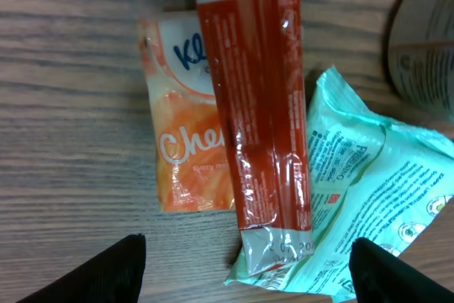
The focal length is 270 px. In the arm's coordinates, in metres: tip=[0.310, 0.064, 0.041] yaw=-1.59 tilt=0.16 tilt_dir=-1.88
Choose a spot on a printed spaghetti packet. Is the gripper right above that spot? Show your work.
Printed spaghetti packet: at (250, 28)
Where the gripper would land: (235, 175)
Gap right in the picture ≈ 0.003 m
Gap up in the picture ≈ 0.070 m
Picture right, in the arm's axes = (cos(yaw), sin(yaw)) = (cos(-1.59), sin(-1.59)) = (-0.019, -1.000)
Picture up, in the arm's axes = (-sin(yaw), cos(yaw)) = (1.000, -0.019)
Move = gap right × picture right + gap up × picture up = 0.003 × (-0.019, -1.000) + 0.070 × (1.000, -0.019) = (0.070, -0.004) m
Target = tip + move = (0.310, 0.064) + (0.070, -0.004) = (0.380, 0.060) m
Distance to move = √(0.070² + (-0.004)²) = 0.070 m
Lined up (within 0.02 m)? 0.070 ≥ 0.02, so no
